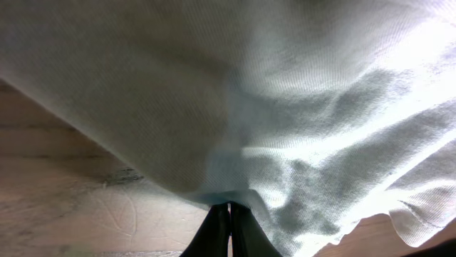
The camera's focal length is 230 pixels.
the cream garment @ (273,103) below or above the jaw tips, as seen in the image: above
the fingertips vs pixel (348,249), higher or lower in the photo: higher
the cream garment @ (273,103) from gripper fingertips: 5 centimeters
